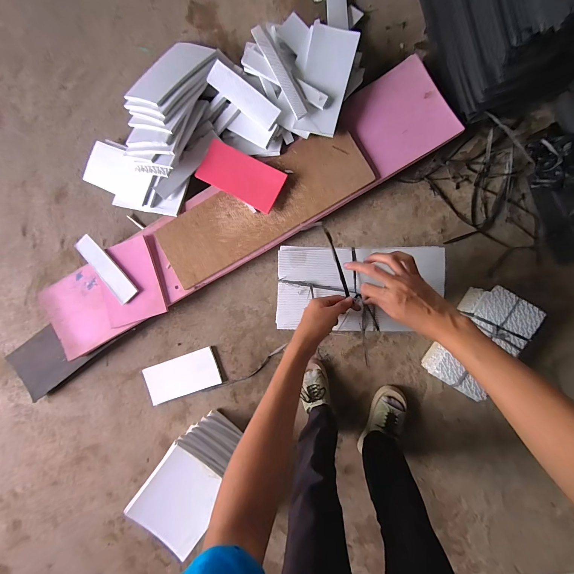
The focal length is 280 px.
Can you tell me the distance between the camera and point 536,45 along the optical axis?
0.63 m

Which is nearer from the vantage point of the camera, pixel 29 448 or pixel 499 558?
pixel 499 558

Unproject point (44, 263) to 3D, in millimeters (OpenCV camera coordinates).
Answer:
(-911, -90, 1068)

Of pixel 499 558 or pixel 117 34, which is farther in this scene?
pixel 117 34

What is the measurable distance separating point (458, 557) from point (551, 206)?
45.27 inches

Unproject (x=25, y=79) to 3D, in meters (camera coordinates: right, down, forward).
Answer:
(-1.011, -0.802, 1.096)

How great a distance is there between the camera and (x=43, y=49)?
3.392 ft

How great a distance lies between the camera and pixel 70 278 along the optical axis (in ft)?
3.24

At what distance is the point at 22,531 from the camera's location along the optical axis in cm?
108.7

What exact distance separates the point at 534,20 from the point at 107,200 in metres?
1.25

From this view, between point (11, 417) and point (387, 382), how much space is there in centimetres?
140.2

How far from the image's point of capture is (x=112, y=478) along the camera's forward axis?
1.05 meters

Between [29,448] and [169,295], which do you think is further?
[29,448]

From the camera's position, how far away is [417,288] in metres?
0.37

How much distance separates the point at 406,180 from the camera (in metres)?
0.89

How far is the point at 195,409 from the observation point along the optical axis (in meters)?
1.02

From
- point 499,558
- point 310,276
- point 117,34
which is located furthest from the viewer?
point 117,34

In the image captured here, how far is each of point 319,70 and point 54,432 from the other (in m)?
1.54

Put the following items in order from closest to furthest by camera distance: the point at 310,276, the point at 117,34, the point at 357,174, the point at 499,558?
the point at 310,276 → the point at 357,174 → the point at 499,558 → the point at 117,34

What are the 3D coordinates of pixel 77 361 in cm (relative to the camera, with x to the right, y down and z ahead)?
(-74.1, 26.3, 100.4)

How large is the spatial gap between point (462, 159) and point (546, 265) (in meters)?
0.41

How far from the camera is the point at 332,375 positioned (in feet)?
3.15

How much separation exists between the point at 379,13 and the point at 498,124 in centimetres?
52.0
